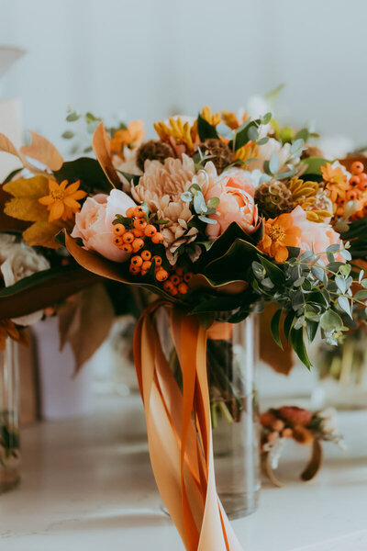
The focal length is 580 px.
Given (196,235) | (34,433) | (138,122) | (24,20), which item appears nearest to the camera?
(196,235)

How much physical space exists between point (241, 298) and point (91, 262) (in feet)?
0.56

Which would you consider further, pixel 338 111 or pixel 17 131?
pixel 338 111

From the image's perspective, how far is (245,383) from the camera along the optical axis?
2.44 ft

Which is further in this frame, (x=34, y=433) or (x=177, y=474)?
(x=34, y=433)

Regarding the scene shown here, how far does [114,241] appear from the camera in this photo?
1.92 ft

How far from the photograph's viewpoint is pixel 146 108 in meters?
1.82

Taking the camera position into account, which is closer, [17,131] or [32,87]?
[17,131]

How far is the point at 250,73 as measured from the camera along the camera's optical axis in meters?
1.88

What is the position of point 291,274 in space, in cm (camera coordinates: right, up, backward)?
(11, 0, -58)

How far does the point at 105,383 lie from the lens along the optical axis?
1360 millimetres

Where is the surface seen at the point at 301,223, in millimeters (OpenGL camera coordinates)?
(125, 55, -610)

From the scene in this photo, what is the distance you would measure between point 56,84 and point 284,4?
773 mm

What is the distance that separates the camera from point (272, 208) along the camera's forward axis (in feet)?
2.05

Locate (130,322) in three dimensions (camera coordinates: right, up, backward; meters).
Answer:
(-0.11, -0.10, -1.24)

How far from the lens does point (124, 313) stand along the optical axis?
3.12 feet

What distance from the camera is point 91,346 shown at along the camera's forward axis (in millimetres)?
882

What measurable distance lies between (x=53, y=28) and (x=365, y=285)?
1440mm

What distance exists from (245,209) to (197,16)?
1.44 meters

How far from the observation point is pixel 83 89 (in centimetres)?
174

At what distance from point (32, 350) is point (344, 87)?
4.22ft

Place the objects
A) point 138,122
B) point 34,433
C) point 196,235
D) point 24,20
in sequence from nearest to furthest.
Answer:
1. point 196,235
2. point 138,122
3. point 34,433
4. point 24,20

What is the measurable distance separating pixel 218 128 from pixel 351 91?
4.27 feet
